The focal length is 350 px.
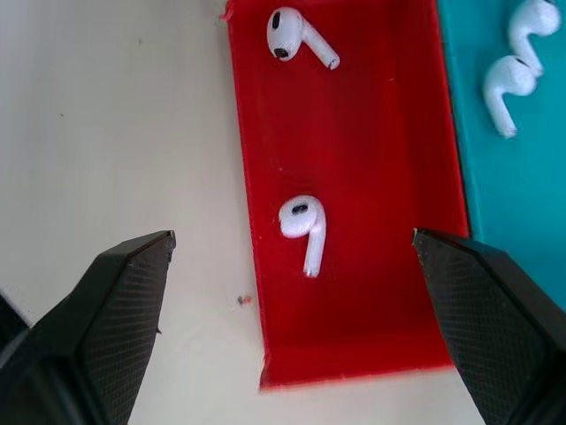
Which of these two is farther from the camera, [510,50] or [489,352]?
[510,50]

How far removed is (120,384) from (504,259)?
0.266 ft

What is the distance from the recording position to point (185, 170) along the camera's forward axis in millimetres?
200

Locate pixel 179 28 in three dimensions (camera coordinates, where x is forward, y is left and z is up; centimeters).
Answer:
(20.6, 5.9, 11.0)

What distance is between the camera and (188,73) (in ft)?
0.672

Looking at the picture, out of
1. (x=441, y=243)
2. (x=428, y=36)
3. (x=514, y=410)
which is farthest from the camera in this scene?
(x=428, y=36)

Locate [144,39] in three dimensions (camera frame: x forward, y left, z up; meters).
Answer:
(0.208, 0.080, 0.105)

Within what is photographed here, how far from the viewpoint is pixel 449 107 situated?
158 mm

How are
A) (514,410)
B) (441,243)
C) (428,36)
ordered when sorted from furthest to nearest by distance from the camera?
1. (428,36)
2. (441,243)
3. (514,410)

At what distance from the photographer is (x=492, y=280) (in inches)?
2.68

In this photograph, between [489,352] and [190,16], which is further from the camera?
[190,16]

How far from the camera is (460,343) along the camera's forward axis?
78 millimetres

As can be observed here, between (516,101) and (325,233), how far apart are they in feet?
0.368

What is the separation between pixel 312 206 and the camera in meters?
0.172

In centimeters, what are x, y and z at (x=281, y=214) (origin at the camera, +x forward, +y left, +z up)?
(17.7, -0.2, -0.1)

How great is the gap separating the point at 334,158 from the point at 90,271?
14.5 centimetres

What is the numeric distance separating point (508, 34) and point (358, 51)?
0.073 metres

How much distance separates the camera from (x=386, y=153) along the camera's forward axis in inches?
7.51

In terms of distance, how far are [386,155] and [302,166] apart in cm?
4.7

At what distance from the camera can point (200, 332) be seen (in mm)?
189

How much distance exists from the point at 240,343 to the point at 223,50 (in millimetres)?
166

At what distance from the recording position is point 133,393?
73 mm

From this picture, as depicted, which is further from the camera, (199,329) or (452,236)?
(199,329)
